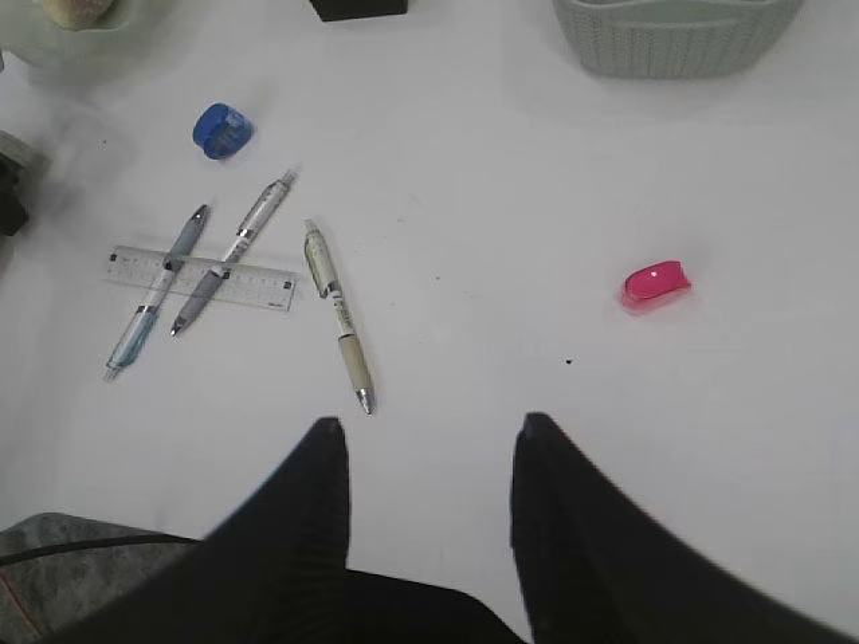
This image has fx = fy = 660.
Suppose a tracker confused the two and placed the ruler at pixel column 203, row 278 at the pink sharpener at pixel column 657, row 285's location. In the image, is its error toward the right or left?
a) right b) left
a

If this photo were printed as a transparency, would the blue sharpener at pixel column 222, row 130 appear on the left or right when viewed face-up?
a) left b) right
a

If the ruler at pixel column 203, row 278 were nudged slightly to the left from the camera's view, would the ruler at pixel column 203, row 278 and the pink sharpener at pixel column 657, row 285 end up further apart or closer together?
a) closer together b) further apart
b

